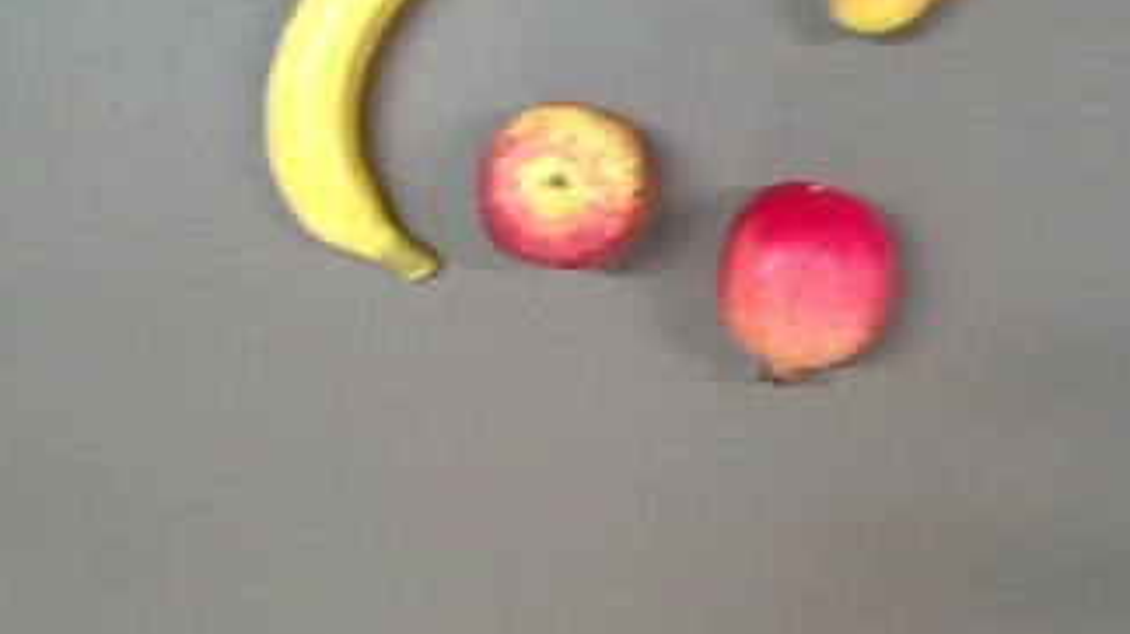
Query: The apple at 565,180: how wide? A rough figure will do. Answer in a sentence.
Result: I'd estimate 3in.
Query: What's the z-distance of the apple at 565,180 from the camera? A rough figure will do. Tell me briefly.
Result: Approximately 22in.
